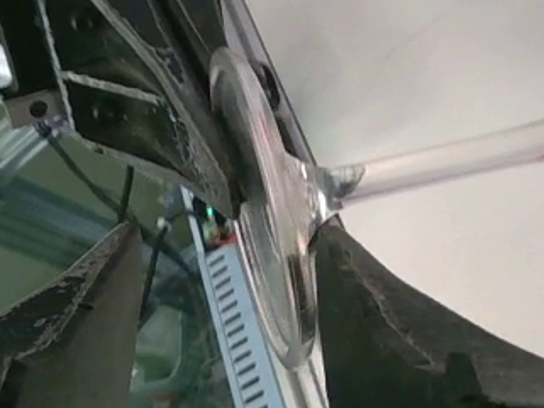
Camera-to-surface at (339, 403) range?
=> I'd say 11.6 cm.
In terms of distance to the camera, which is greater: the surface at (131, 200) or the surface at (78, 38)?
=> The surface at (131, 200) is deeper.
Please report the distance between the lens and the surface at (44, 33).
=> Approximately 19.2 cm.
Please tell me the depth of the surface at (519, 190) as seen from the camera.
=> It's about 43.6 cm away.
What is the distance between the surface at (339, 403) and the surface at (165, 154), measured point to point?
=> Estimated: 9.5 cm.
Find the distance between the surface at (165, 154) and the camera.
=> About 18.7 cm from the camera.
Under 20 cm from the camera, the surface at (405, 136)? Write 1 for yes and 0 for no.
=> 0
